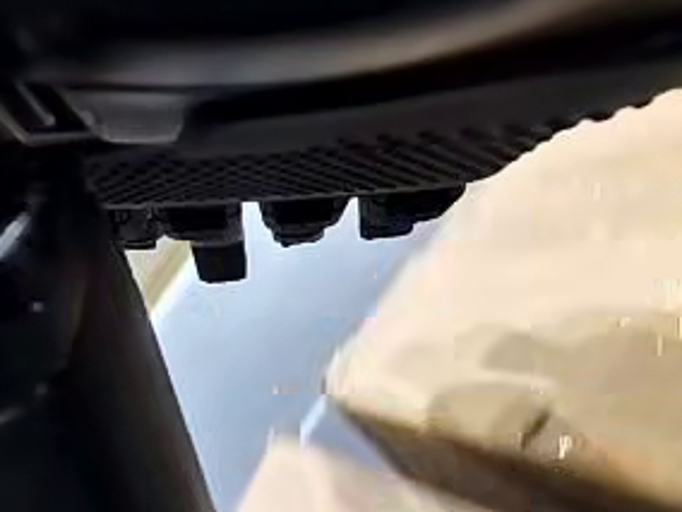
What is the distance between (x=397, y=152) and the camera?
0.229 feet

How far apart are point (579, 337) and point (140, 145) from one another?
149 millimetres

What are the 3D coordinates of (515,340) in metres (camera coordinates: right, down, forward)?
(0.046, 0.023, 0.200)

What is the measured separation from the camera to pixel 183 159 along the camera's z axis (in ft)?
0.210

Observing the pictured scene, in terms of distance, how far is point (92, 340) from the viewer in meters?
0.054

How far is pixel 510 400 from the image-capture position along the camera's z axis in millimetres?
183

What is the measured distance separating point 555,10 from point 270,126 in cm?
2.2

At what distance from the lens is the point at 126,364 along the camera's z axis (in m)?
0.058

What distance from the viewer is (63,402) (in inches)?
2.01

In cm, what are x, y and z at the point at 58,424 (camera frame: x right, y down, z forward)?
(-2.1, 1.3, 5.1)

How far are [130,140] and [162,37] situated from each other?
0.011m

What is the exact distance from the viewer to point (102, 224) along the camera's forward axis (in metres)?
0.061

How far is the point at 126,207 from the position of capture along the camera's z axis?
0.073 meters

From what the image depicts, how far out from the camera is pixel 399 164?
0.073 meters

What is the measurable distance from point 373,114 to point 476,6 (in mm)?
11

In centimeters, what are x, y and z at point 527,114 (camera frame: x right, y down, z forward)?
(1.5, -1.1, 6.7)
